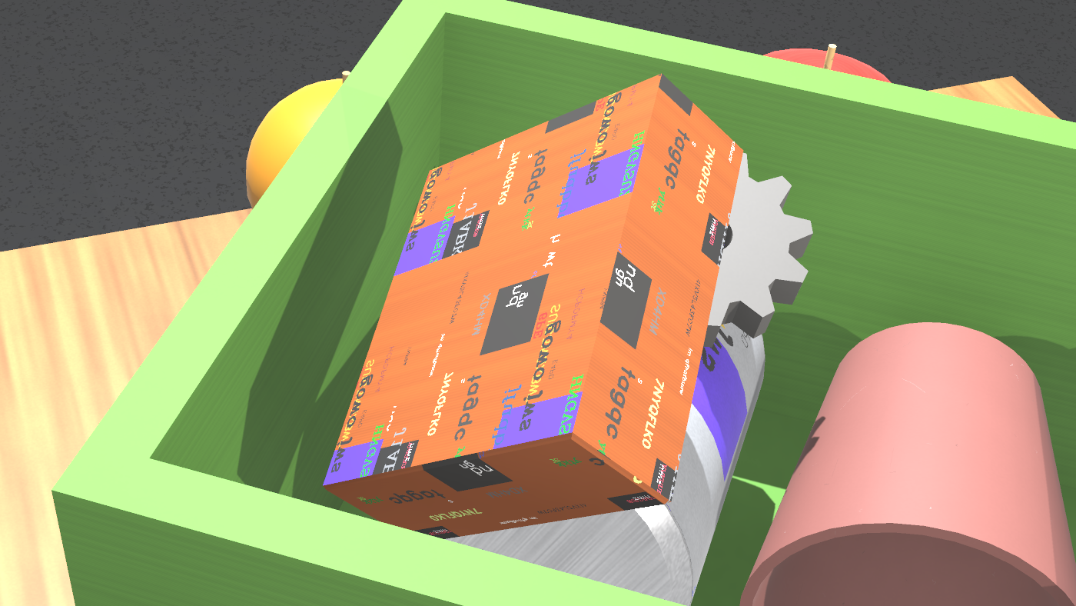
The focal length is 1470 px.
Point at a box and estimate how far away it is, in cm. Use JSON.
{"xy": [545, 324], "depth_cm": 27.8}
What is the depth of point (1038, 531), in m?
0.335
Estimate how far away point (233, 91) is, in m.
2.090
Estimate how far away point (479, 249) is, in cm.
31.0
